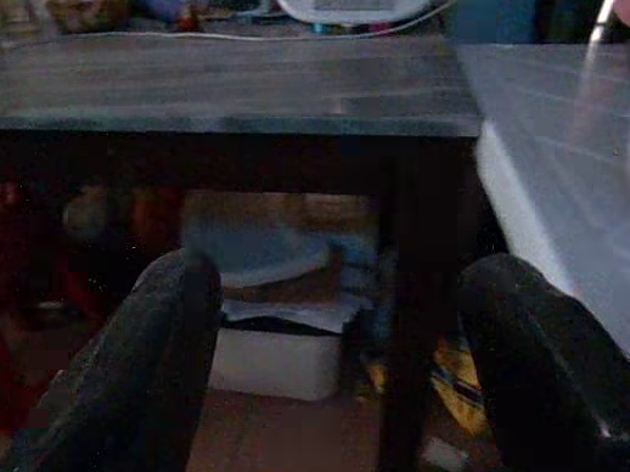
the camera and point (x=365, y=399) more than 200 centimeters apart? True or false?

False

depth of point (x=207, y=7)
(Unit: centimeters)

Around 87.2 centimeters

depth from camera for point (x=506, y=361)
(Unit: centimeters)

Around 8.3 centimeters

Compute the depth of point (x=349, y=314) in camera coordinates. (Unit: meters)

Around 0.857 meters

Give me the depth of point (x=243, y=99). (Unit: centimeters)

Around 47.2 centimeters

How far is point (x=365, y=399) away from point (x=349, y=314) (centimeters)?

Around 23.1 centimeters

